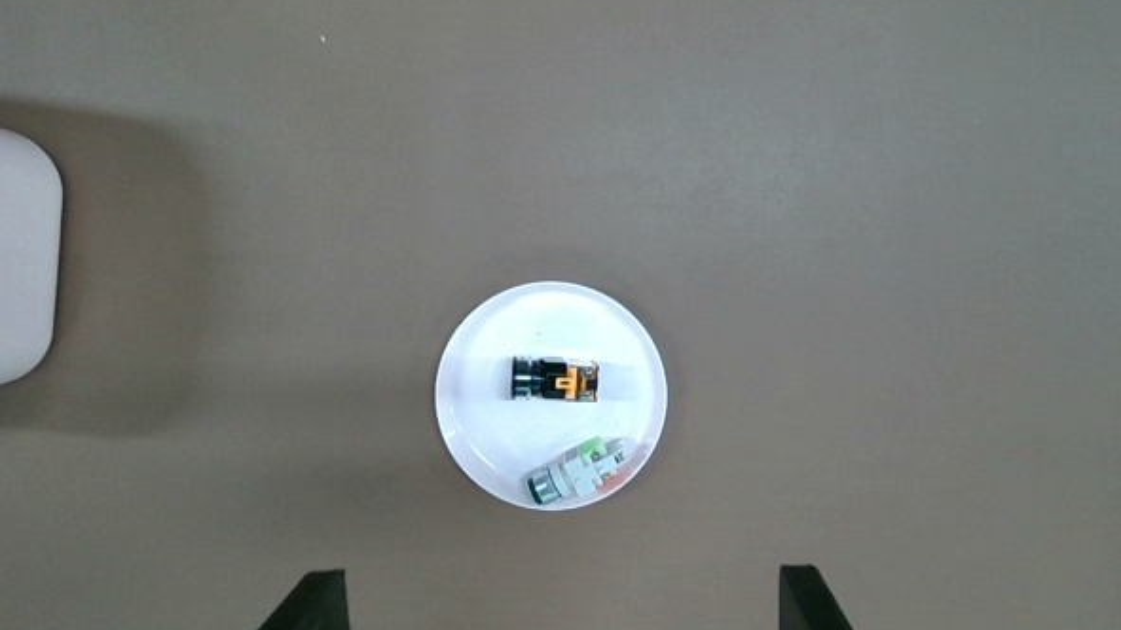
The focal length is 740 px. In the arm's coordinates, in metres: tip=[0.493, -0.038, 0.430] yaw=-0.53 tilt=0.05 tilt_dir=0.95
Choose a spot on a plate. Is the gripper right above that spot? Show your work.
Plate: at (499, 439)
Where the gripper would land: (590, 351)
Offset right in the image ≈ -0.076 m
Offset up in the image ≈ -0.071 m
Image right, in the arm's axes = (cos(yaw), sin(yaw)) = (cos(-0.53), sin(-0.53)) = (0.863, -0.506)
Image up, in the arm's axes = (-sin(yaw), cos(yaw)) = (0.506, 0.863)
Move = offset right × image right + offset up × image up = -0.076 × (0.863, -0.506) + (-0.071) × (0.506, 0.863) = (-0.102, -0.023) m
Goal = tip + move = (0.493, -0.038) + (-0.102, -0.023) = (0.391, -0.061) m
Distance to move = √((-0.102)² + (-0.023)²) = 0.105 m
Lined up (within 0.02 m)? 0.105 ≥ 0.02, so no
